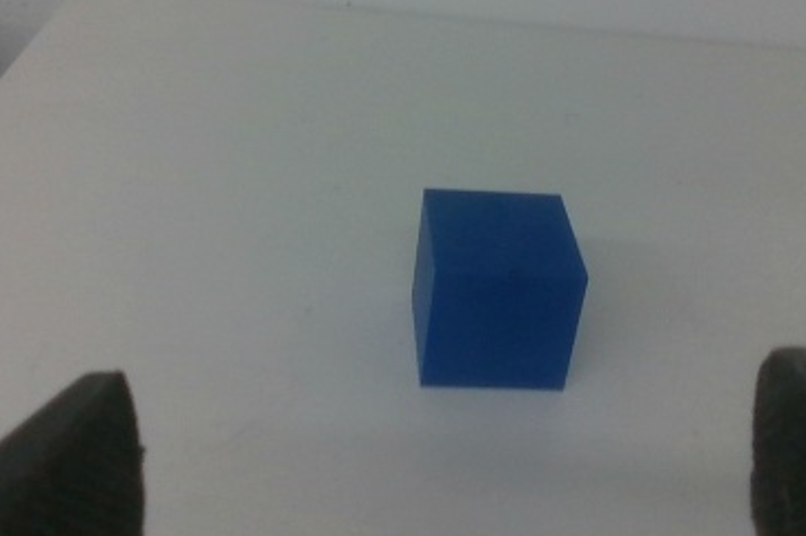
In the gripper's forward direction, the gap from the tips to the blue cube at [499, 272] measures 0.183 m.
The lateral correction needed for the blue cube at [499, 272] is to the right.
